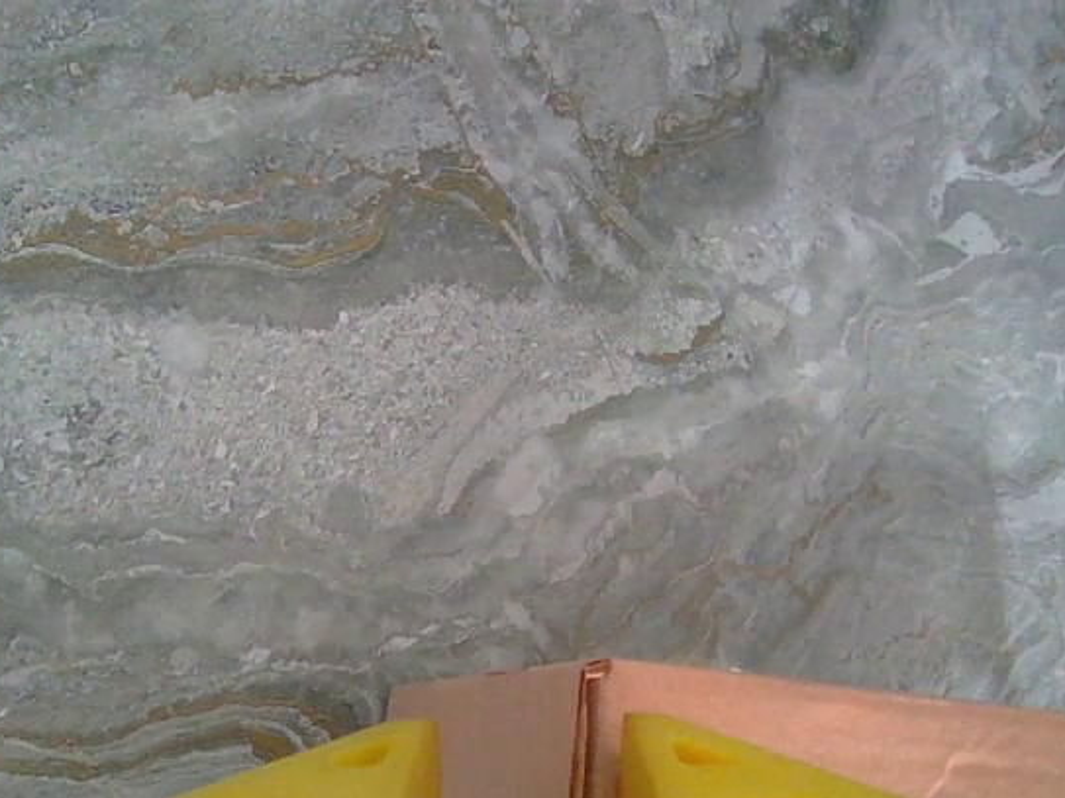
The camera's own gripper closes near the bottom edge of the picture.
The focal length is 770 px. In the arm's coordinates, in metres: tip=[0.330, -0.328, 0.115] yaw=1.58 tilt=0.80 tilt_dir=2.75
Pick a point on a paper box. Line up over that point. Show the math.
Paper box: pixel (569, 785)
Where the gripper would land: (370, 727)
Offset right in the picture ~ 0.005 m
Offset up in the picture ~ -0.003 m
Picture right, in the arm's axes = (cos(yaw), sin(yaw)) = (cos(1.58), sin(1.58)) = (-0.009, 1.000)
Picture up, in the arm's axes = (-sin(yaw), cos(yaw)) = (-1.000, -0.009)
Move = offset right * picture right + offset up * picture up = 0.005 * (-0.009, 1.000) + (-0.003) * (-1.000, -0.009) = (0.003, 0.005) m
New position = tip + move = (0.330, -0.328) + (0.003, 0.005) = (0.333, -0.323) m
Distance to move = sqrt(0.003**2 + 0.005**2) = 0.006 m
Lined up before the move (within 0.02 m)? 0.006 < 0.02, so yes
